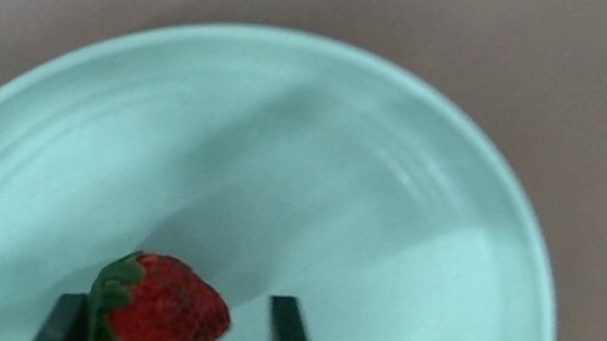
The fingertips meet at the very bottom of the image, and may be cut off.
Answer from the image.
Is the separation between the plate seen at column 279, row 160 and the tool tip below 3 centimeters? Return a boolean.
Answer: False
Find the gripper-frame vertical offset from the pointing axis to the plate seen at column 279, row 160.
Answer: 4.3 centimeters up
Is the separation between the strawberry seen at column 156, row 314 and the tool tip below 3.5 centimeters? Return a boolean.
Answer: True
